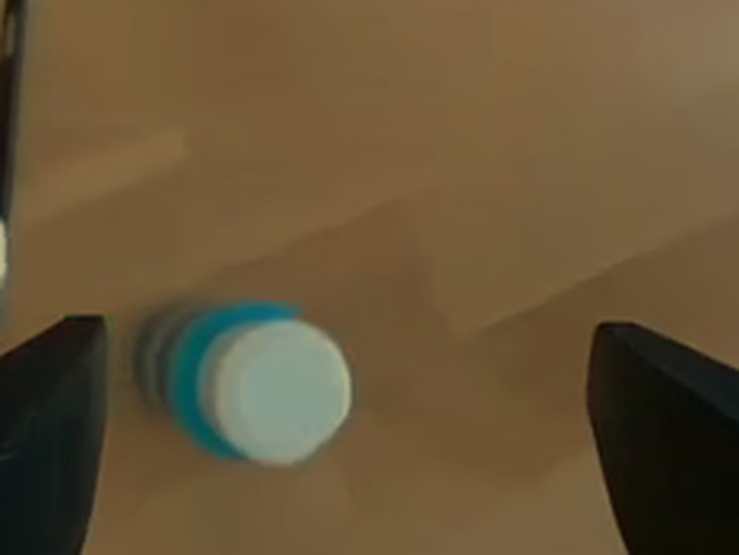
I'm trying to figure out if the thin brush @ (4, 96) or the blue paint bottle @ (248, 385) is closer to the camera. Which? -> the blue paint bottle
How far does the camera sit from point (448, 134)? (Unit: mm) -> 319 mm
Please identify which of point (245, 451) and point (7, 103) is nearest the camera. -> point (245, 451)
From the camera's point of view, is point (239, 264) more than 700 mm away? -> no
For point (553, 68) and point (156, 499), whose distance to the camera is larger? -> point (553, 68)
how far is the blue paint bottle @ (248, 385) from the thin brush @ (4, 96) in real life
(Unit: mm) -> 126 mm
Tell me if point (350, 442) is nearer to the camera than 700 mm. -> yes
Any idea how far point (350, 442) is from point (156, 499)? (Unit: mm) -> 59 mm
